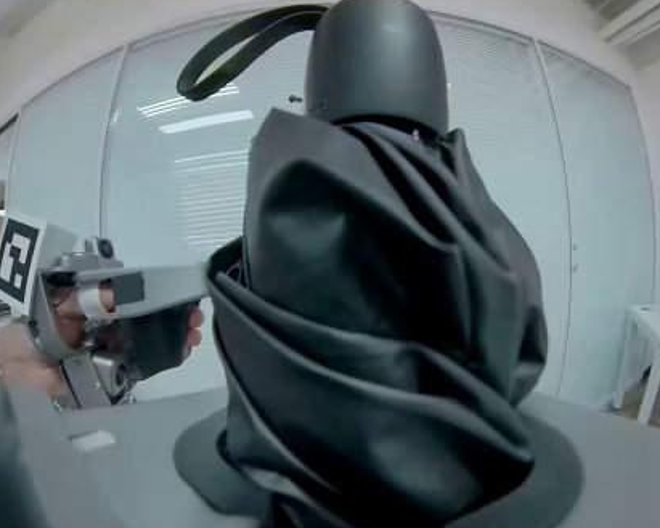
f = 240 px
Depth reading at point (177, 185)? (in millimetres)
906 mm
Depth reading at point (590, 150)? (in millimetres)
783 mm
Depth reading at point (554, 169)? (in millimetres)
820 mm
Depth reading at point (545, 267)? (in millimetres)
856 mm
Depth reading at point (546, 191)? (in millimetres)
834 mm
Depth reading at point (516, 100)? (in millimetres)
824 mm
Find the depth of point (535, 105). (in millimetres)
810 mm
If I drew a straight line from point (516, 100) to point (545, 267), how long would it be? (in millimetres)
851 mm
